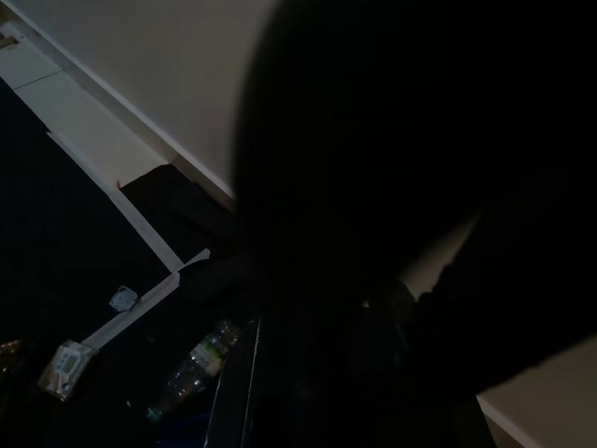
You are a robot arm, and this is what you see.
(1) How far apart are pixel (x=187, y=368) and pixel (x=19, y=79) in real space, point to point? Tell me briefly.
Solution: Roughly 1032 millimeters in a straight line.
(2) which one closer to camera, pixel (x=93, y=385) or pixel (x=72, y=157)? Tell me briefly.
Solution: Looks like pixel (x=93, y=385).
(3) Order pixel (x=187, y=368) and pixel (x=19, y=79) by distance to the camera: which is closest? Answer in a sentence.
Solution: Pixel (x=187, y=368) is nearer.
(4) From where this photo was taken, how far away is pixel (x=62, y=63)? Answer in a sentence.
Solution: That's 1114 millimeters.
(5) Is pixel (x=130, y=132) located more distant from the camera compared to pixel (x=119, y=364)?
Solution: Yes.
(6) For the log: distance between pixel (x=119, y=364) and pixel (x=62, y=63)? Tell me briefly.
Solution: roughly 936 millimeters
